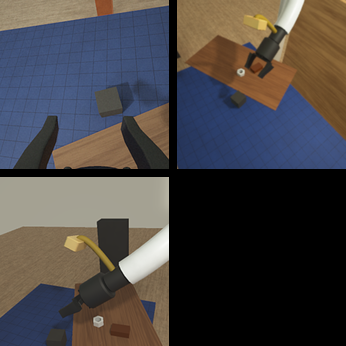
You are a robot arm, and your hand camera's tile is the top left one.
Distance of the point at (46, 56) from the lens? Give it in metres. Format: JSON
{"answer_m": 0.412}
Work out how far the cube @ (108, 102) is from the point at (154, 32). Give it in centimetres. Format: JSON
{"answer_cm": 23.0}
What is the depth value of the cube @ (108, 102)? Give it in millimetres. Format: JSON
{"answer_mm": 268}
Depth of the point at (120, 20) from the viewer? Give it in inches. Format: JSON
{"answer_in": 15.8}
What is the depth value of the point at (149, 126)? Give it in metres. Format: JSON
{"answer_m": 0.273}
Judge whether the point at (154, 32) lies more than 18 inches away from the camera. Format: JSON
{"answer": false}
